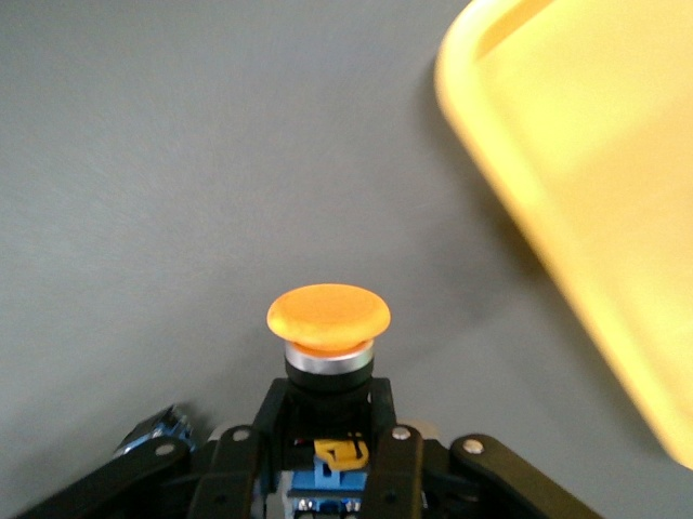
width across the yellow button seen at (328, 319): 0.038 metres
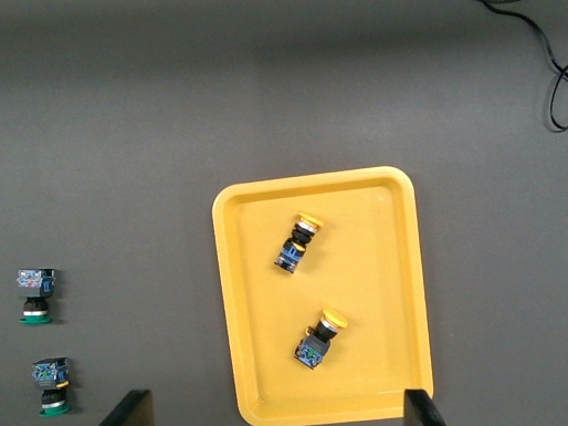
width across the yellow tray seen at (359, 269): 0.266 metres
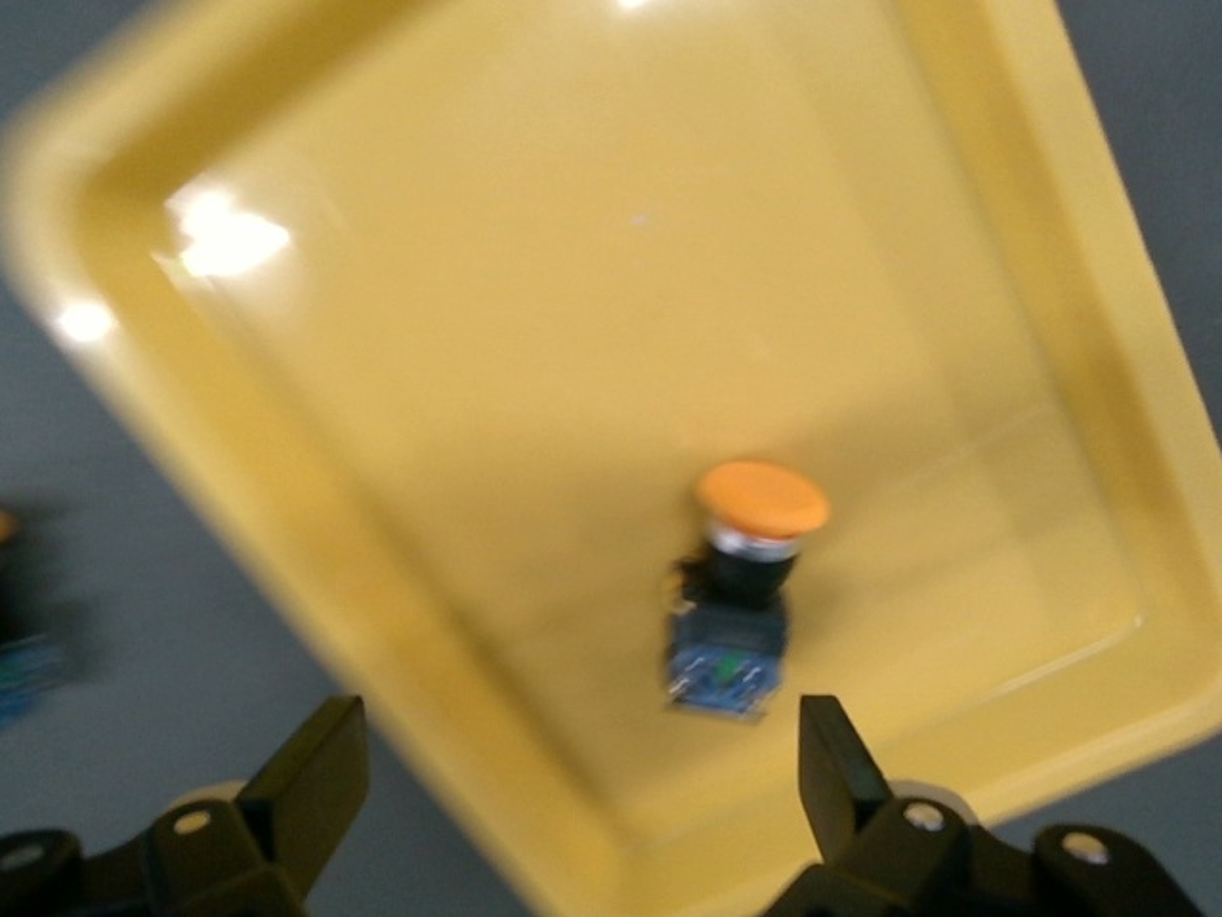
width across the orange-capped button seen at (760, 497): 0.040 metres
